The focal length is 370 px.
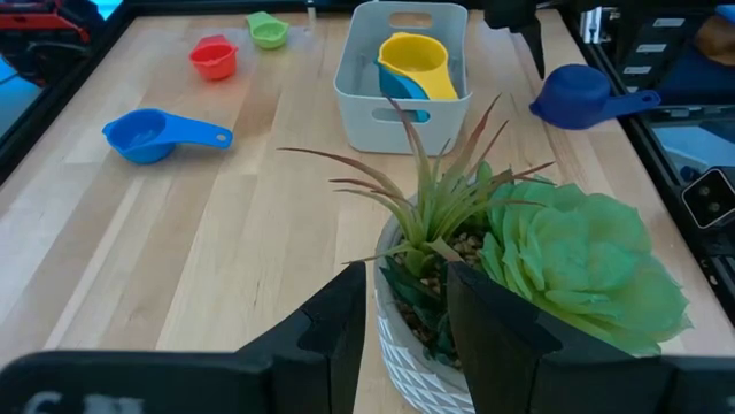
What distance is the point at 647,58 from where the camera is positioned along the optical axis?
664mm

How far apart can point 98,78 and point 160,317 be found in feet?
1.365

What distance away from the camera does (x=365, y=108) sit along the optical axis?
1.182ft

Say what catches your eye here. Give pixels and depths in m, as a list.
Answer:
- yellow cup [416, 63]: 0.447 m

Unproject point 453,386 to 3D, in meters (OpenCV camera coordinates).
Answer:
(0.037, 0.079, 0.165)

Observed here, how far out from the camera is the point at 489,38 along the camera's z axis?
1.867ft

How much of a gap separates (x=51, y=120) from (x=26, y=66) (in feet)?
0.436

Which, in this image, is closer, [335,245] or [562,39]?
[335,245]

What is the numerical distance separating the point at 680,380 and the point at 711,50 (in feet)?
5.090

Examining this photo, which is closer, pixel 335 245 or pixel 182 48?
pixel 335 245

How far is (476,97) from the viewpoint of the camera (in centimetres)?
48.4

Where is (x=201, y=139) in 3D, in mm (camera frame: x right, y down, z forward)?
(-187, -79, 410)

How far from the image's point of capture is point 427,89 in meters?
0.393

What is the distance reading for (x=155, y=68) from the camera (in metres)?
0.543

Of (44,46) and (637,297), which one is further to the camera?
(44,46)

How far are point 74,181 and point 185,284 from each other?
8.25 inches

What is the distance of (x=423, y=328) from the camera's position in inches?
7.05

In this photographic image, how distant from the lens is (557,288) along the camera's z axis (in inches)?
6.08
